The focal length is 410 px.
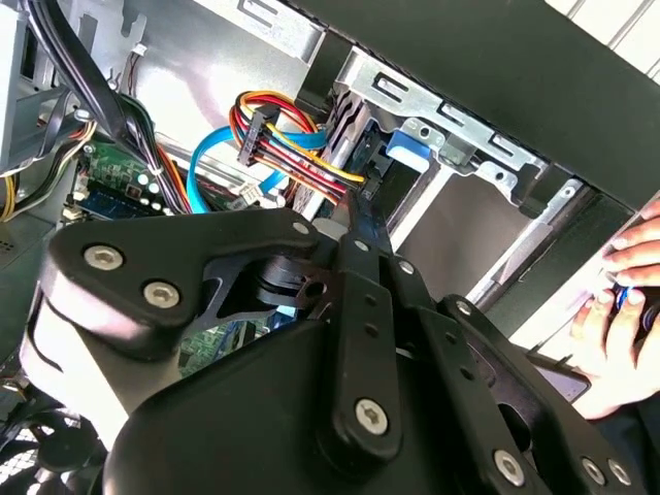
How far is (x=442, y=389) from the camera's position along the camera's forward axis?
0.080 metres

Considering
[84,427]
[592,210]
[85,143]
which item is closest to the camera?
[592,210]

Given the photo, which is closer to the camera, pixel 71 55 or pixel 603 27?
pixel 71 55

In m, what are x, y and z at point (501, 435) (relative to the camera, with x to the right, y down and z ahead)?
(0.031, 0.034, 0.072)

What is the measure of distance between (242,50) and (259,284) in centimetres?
22.7

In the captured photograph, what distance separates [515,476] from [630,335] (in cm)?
37.5

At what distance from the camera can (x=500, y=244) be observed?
19.4 cm

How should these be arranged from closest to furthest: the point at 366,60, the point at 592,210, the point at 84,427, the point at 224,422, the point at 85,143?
the point at 224,422
the point at 366,60
the point at 592,210
the point at 85,143
the point at 84,427

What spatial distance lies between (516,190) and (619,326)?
0.287m

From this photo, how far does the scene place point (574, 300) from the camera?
0.395 metres

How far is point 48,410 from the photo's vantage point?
34.9cm

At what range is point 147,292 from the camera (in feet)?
0.230

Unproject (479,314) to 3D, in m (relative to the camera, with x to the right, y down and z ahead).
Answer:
(0.044, 0.020, 0.120)

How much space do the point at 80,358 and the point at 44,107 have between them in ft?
0.714

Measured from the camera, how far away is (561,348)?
1.401 ft

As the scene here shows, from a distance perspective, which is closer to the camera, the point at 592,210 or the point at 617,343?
the point at 592,210

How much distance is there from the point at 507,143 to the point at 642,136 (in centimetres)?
4.4

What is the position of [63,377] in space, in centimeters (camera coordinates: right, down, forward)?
(-4.8, 2.4, 7.3)

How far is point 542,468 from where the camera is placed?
0.279 ft

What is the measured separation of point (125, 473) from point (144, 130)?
222 mm

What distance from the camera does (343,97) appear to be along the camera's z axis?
0.240 m

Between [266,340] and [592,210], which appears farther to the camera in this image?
[592,210]

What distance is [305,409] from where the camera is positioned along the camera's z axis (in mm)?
68
